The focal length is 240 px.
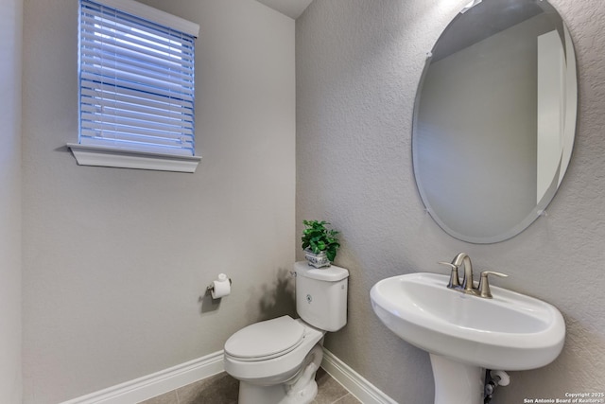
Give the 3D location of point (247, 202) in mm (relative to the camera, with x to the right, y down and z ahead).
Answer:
(-395, 7, 1736)

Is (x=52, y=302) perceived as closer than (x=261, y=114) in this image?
Yes

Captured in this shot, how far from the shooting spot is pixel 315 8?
174 centimetres

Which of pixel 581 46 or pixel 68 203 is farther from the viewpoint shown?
pixel 68 203

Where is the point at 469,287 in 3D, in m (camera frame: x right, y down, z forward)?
(0.62, 0.31, 0.90)

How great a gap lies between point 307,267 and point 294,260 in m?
0.44

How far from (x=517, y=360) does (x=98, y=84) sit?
79.0 inches

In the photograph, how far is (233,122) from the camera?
1.66 m

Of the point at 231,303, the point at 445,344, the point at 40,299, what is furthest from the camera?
the point at 231,303

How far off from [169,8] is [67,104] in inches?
31.7

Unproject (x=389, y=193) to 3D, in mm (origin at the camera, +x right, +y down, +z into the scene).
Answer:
(456, -44, 1267)

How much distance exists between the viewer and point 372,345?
1356mm

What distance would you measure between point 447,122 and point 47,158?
187 centimetres

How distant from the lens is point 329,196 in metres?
1.64

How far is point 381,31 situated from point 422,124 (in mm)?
594

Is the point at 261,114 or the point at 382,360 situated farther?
the point at 261,114

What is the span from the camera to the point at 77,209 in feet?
4.07

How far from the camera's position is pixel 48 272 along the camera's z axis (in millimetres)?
1183

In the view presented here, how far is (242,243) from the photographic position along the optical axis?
5.64ft

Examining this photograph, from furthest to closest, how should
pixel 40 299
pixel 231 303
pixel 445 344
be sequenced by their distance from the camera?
pixel 231 303, pixel 40 299, pixel 445 344

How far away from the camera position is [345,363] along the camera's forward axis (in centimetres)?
154

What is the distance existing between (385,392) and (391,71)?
66.1 inches

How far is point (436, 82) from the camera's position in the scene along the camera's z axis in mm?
1097
